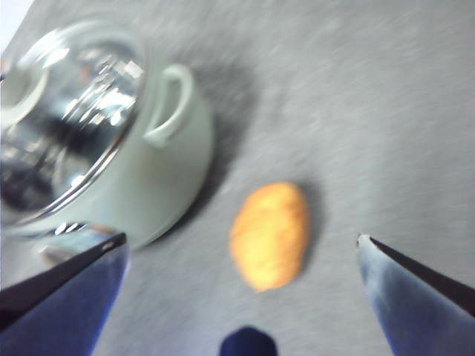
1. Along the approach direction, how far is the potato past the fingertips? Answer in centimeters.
12.2
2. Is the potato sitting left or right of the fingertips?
right
